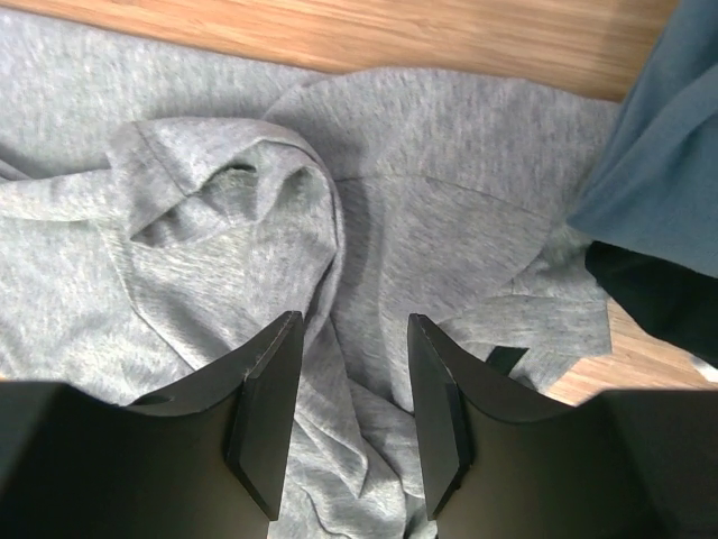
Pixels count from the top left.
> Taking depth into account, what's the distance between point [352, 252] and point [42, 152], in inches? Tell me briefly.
Taking depth into account, point [352, 252] and point [42, 152] are 7.3 in apart.
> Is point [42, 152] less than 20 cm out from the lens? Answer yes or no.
no
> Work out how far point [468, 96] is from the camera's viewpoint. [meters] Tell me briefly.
Point [468, 96] appears at a camera distance of 0.152 m.
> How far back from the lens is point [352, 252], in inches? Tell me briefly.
The estimated depth of point [352, 252] from the camera is 7.7 in.
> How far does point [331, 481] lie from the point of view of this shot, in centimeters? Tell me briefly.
In camera coordinates, point [331, 481] has a depth of 21.2 cm.
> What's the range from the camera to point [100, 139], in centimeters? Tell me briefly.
In camera coordinates, point [100, 139] has a depth of 22.5 cm.
